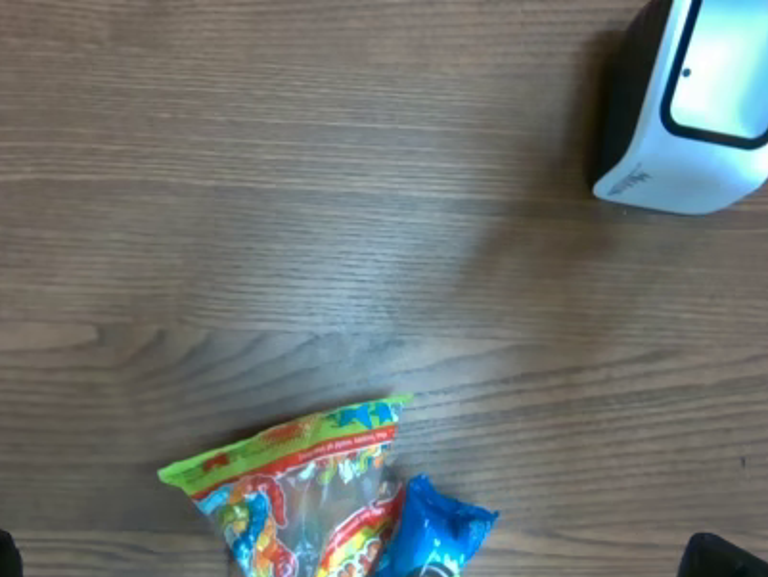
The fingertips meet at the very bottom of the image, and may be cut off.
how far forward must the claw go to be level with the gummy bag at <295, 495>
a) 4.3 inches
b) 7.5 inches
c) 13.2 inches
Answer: b)
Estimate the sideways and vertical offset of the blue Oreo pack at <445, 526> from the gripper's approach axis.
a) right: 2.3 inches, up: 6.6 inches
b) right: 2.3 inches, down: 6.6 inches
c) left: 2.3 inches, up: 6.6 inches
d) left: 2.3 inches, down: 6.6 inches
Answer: b)
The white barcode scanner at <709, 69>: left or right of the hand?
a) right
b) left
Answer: a)
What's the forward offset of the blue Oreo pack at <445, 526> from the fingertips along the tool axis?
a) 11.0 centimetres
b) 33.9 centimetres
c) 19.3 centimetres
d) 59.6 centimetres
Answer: c)
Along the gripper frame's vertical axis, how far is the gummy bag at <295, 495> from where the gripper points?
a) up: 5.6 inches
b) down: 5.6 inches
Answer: b)
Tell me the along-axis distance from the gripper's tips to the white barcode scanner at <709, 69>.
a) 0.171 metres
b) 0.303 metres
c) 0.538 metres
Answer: b)
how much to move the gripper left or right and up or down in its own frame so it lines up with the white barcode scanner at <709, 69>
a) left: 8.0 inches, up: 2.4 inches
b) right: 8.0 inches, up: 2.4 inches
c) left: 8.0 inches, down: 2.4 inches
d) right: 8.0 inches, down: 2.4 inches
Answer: b)
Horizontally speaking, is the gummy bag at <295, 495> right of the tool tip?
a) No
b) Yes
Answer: a)
